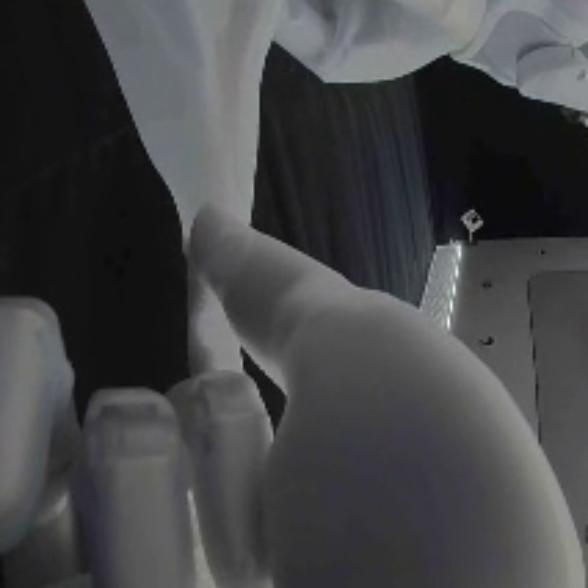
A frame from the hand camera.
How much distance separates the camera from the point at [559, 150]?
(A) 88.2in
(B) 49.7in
(A)
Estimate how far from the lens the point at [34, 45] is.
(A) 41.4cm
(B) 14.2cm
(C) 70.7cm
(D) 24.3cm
(A)
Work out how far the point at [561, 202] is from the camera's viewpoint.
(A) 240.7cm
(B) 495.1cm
(A)
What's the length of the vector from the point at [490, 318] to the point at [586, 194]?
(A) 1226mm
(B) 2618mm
(A)
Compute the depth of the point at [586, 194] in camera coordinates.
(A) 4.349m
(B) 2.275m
(B)
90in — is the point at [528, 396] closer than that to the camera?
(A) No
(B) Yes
(B)
